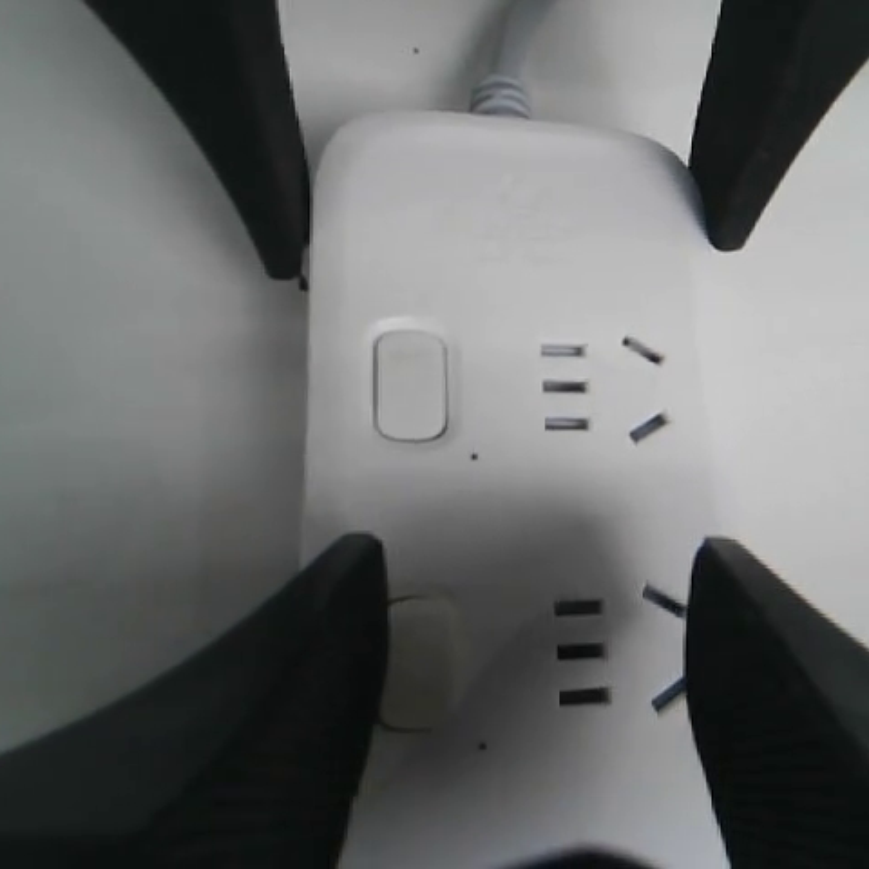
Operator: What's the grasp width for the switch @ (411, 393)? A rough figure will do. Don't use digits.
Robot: one centimetre
